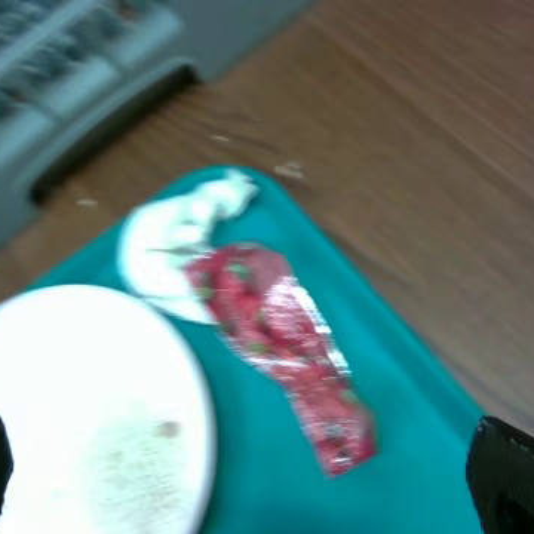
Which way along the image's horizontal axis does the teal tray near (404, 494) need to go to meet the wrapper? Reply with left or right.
left
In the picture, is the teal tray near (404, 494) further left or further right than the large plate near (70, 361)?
right
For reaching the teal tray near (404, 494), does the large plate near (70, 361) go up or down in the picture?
down
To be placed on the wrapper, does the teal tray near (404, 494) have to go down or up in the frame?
up
